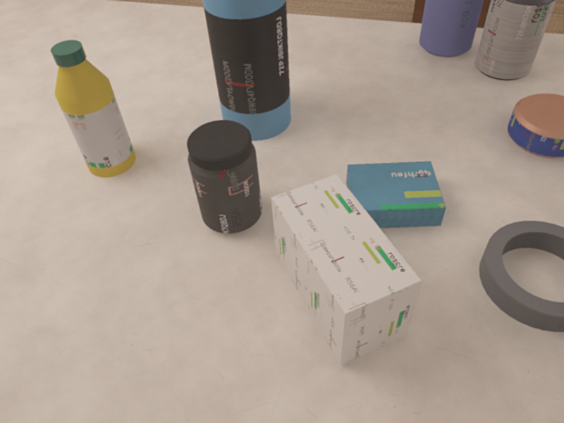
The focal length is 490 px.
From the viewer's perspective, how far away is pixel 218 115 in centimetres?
63.8

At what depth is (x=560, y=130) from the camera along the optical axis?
530 millimetres

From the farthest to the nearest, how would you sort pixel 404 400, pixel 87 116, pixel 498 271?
1. pixel 87 116
2. pixel 498 271
3. pixel 404 400

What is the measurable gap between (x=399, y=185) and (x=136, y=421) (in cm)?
32.2

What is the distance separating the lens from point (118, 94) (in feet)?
2.247

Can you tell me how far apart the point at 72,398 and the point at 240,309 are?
152 millimetres

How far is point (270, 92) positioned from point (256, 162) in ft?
0.433

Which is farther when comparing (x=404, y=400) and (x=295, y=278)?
(x=295, y=278)

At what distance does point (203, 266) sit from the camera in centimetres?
47.2

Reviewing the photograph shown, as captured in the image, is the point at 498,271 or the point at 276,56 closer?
the point at 498,271

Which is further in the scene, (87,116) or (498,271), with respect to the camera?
(87,116)

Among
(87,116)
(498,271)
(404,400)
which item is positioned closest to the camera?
(404,400)

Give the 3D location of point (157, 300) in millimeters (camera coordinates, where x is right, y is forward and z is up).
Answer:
(-115, 448, -82)

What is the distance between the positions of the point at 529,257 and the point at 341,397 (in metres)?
0.229

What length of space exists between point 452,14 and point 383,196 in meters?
0.331

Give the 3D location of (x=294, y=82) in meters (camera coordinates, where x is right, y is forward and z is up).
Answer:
(0.017, 0.684, 0.182)

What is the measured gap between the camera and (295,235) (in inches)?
15.32

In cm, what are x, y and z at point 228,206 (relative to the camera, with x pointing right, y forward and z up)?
(-5.1, 46.2, 0.4)

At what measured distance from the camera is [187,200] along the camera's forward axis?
1.753 feet

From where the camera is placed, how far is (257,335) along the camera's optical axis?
0.419m

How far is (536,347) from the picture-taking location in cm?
39.9

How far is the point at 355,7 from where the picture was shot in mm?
2573

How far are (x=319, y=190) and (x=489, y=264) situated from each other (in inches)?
6.47
